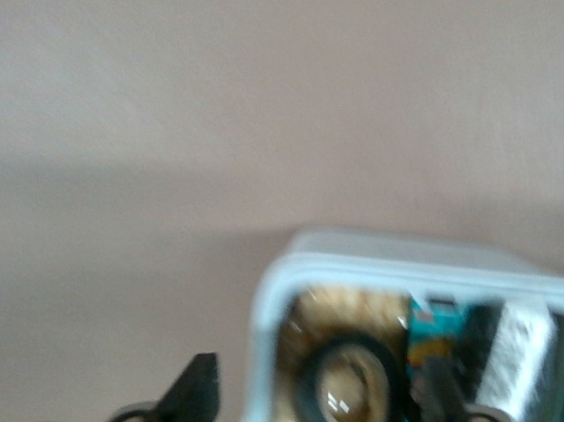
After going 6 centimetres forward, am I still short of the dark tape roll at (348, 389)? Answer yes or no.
No
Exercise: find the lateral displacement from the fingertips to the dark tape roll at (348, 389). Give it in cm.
That's 1.0 centimetres to the right.
